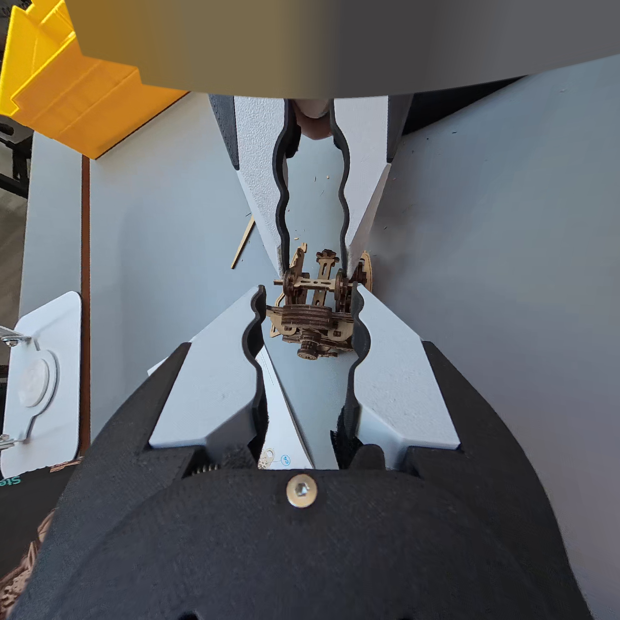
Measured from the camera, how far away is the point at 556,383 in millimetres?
156

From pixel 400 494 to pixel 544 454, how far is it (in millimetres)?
165

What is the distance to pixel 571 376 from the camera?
154 mm

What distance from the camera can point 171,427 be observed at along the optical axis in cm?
6.5

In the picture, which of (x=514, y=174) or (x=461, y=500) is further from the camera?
(x=514, y=174)

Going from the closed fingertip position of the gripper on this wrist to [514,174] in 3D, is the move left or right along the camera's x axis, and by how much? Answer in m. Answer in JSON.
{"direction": "right", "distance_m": 0.146}

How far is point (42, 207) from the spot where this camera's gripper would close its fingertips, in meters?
0.58

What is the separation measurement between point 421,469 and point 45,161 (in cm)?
73.4

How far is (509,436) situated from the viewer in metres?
0.06

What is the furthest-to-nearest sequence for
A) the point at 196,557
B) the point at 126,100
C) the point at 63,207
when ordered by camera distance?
the point at 63,207, the point at 126,100, the point at 196,557

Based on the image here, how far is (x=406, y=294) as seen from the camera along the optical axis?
0.20 meters

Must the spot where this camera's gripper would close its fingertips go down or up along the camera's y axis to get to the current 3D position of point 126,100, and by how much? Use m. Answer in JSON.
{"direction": "up", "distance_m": 0.261}

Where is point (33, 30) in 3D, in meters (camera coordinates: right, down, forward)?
(-0.412, -0.416, 0.387)

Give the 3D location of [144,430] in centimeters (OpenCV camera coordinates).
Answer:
(-4.1, 3.0, 6.5)

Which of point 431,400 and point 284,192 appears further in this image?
point 284,192

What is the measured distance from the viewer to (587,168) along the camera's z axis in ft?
0.56

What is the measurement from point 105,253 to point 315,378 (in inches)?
13.55

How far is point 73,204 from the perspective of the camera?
0.41 m

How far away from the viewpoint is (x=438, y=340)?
184 millimetres

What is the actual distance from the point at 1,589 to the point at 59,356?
9.89 inches

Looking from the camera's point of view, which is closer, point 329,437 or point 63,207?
point 329,437

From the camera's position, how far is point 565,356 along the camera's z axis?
0.16 metres

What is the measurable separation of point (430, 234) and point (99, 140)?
1.589 feet

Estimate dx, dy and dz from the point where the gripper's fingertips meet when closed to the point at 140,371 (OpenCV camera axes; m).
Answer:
(-0.188, 0.083, 0.136)

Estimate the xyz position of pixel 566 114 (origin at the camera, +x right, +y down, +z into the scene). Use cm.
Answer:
(17.8, -13.6, 18.0)

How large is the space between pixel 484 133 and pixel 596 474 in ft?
0.76

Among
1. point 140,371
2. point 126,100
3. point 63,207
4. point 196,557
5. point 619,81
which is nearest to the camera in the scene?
point 196,557
